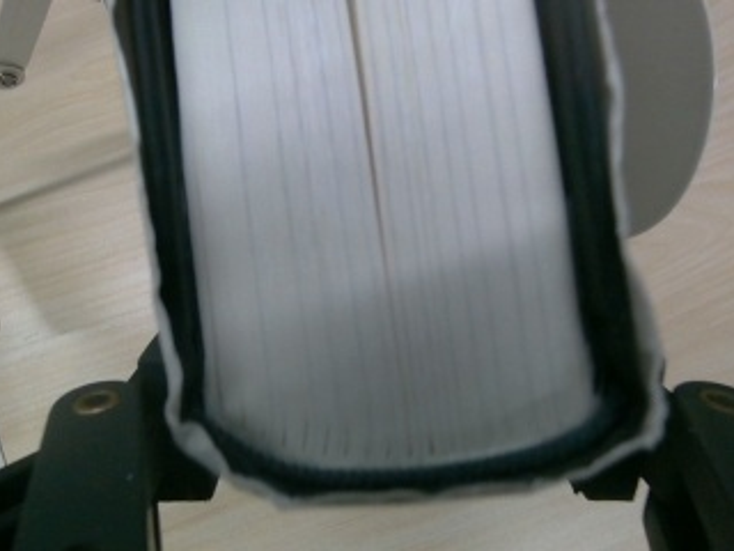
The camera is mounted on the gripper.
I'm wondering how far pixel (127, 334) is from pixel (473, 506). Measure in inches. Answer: About 7.4in.
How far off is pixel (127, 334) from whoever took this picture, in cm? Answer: About 23.3cm.
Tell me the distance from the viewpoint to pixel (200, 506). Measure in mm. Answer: About 227mm.
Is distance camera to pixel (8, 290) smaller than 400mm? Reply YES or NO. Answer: YES.
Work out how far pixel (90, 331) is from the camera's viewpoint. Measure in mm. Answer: About 231mm.
